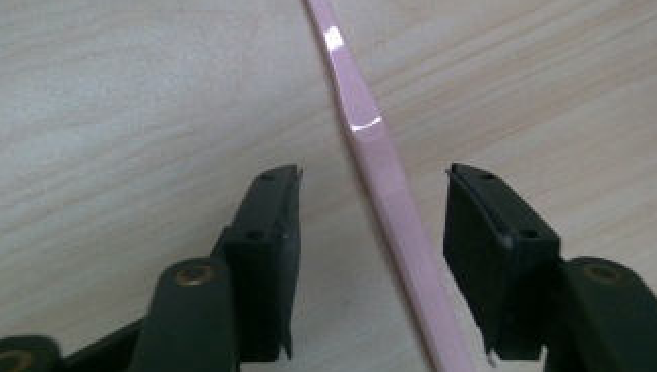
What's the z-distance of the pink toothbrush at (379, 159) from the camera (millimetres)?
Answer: 143mm
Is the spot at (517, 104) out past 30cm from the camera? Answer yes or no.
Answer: no
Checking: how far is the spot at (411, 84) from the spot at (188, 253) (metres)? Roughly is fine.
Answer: 0.09m
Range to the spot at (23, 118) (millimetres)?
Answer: 116mm
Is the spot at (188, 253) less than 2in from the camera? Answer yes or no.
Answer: no
